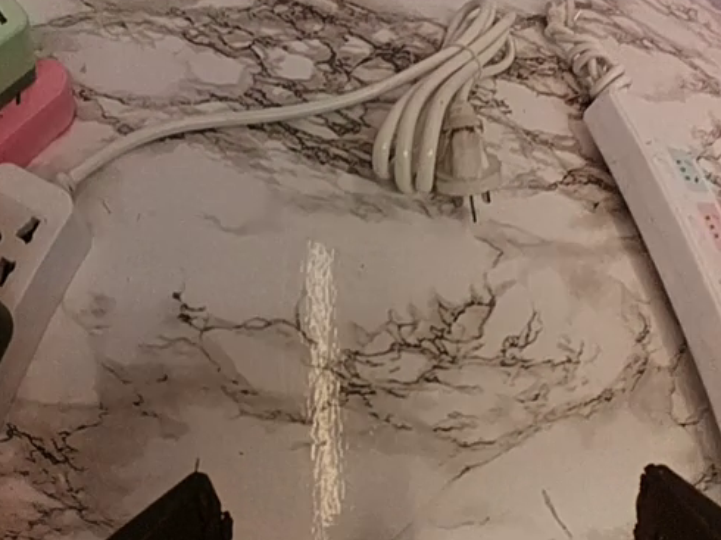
Query: If the left half of the photo were blacked out, could you still see the red adapter at x=2, y=128?
Result: no
Query: To decrease the gap between the red adapter at x=2, y=128 and the white plug at x=468, y=172 by moving only the red adapter at x=2, y=128, do I sweep it right or left in the image?
Result: right
